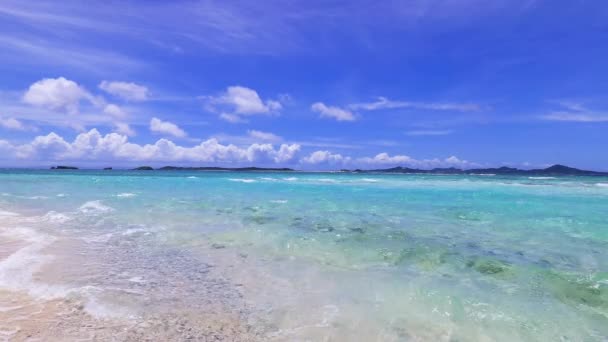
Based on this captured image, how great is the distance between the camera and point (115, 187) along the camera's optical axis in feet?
97.6

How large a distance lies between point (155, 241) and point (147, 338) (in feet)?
17.3

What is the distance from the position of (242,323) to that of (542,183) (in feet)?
170

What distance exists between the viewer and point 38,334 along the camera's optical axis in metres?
3.98

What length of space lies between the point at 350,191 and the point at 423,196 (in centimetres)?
639

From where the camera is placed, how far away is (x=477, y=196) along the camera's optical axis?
81.6ft

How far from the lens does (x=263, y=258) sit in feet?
25.0

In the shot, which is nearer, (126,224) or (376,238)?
(376,238)

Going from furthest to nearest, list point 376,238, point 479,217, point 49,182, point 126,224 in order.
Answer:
point 49,182
point 479,217
point 126,224
point 376,238

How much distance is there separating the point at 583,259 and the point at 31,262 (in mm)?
10565

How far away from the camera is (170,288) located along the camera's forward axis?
5660 mm

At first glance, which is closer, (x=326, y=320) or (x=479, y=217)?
(x=326, y=320)

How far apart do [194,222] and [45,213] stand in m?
5.63

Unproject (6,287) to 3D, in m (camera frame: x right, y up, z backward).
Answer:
(-4.23, -1.66, -5.44)

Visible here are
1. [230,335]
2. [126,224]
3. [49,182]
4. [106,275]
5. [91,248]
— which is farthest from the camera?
[49,182]

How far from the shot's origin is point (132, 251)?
791cm

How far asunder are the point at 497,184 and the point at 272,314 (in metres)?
45.9

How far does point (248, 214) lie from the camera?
13875 mm

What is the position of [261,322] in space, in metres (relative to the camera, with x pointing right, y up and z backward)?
(-0.51, -1.82, -4.61)

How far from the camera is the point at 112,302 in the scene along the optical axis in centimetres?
498

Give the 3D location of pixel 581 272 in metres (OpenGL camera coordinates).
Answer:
(4.96, -1.81, -6.84)

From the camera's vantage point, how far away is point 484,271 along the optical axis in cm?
687

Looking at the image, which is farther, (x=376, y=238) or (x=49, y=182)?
(x=49, y=182)
